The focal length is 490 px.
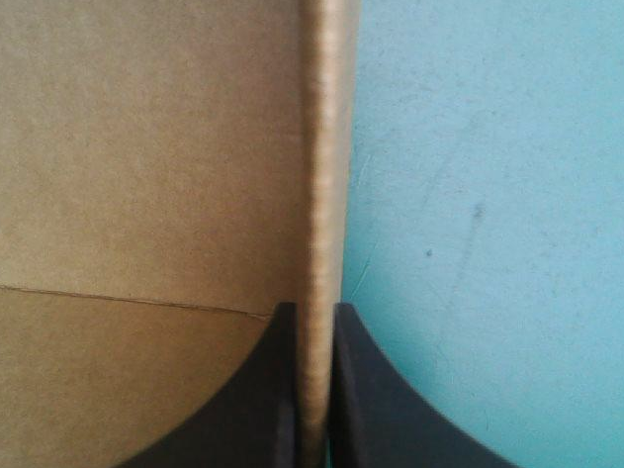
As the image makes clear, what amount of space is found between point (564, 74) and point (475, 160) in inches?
2.84

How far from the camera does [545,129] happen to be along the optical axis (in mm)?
287

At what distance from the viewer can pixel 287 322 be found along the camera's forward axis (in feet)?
0.352

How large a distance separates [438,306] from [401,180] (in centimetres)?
7.7

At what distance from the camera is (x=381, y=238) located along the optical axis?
291 millimetres

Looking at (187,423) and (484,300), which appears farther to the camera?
(484,300)

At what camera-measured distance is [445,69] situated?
28.8 centimetres

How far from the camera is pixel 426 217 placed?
11.42 inches

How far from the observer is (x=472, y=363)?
0.956ft

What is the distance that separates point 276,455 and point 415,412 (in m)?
0.024

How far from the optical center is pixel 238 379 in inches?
3.35

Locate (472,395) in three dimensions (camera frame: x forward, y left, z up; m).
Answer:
(0.292, -0.093, -0.094)

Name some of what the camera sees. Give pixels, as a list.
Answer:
- box (144,144)

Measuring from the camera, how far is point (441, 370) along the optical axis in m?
0.292

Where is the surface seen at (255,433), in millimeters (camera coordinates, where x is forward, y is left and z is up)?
(69, 8, -27)

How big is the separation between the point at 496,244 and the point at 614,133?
94 millimetres

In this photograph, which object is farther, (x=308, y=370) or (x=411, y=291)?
(x=411, y=291)
